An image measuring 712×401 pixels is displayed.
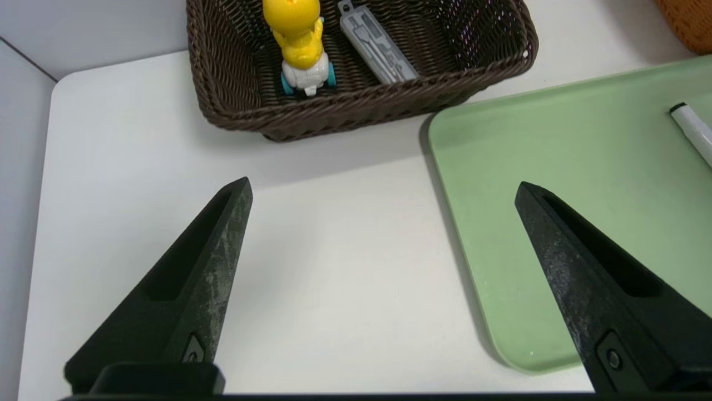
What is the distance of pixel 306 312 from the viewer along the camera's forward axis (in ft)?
1.098

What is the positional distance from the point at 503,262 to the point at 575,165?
0.134 metres

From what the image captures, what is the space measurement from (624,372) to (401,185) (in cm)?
30.5

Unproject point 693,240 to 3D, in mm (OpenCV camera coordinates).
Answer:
(321, 36, 337)

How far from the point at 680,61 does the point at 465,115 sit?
25.8 cm

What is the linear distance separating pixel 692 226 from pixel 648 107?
5.32 inches

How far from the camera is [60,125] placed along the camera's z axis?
425 mm

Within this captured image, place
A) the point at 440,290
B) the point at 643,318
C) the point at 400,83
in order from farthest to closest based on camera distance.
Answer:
the point at 440,290
the point at 400,83
the point at 643,318

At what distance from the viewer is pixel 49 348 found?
0.336m

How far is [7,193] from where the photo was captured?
366 mm

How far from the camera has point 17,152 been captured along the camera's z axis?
0.385 metres

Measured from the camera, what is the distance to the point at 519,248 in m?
0.344

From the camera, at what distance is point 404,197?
369 mm

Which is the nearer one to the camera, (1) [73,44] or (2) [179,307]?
(2) [179,307]

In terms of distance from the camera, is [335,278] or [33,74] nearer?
[335,278]

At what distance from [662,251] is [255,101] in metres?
0.435

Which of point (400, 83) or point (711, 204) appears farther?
point (711, 204)

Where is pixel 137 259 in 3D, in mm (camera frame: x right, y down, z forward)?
(-222, 58, 362)

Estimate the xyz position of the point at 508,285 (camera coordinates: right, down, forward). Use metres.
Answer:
(0.142, 0.077, 0.332)

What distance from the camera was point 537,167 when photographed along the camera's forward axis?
37.2cm

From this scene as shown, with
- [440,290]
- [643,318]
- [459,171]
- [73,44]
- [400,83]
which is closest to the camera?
[643,318]

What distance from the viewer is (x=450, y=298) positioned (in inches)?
13.06

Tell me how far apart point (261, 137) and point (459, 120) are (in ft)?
0.726
